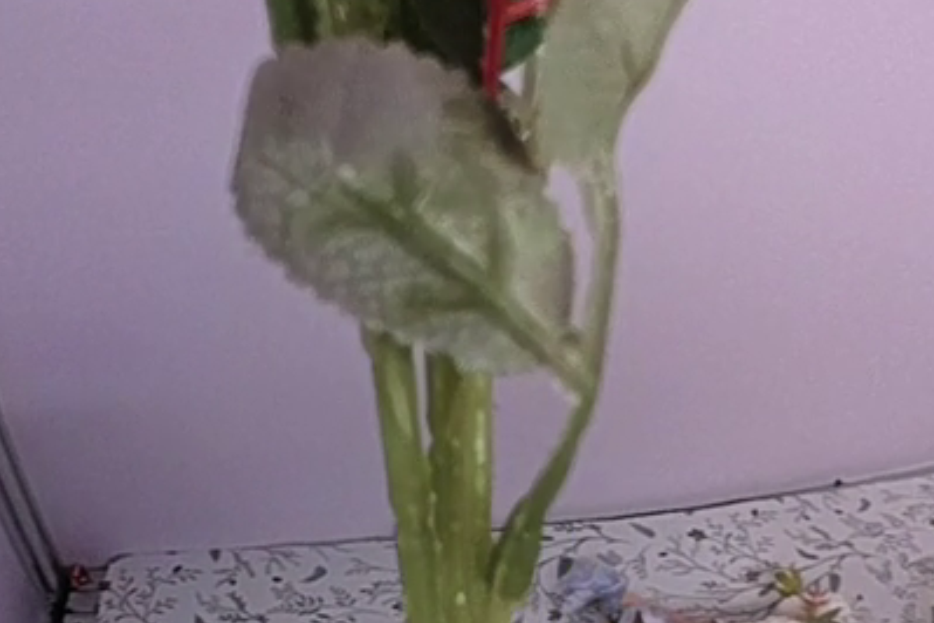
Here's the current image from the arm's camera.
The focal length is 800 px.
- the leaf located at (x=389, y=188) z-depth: 5.5cm.
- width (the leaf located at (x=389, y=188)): 1.9cm.
